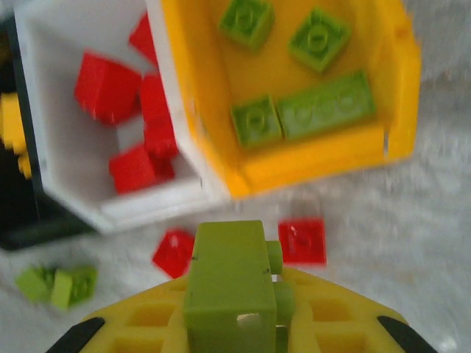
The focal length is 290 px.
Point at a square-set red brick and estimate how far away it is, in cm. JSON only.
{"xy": [107, 88], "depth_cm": 21.3}
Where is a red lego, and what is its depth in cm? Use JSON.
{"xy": [302, 237], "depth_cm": 20.2}
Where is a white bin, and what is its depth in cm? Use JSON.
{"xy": [56, 29], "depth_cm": 22.9}
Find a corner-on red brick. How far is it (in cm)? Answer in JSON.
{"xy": [141, 40], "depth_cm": 23.3}
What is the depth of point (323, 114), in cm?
20.7
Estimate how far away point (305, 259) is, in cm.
20.0
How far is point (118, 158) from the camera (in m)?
0.237
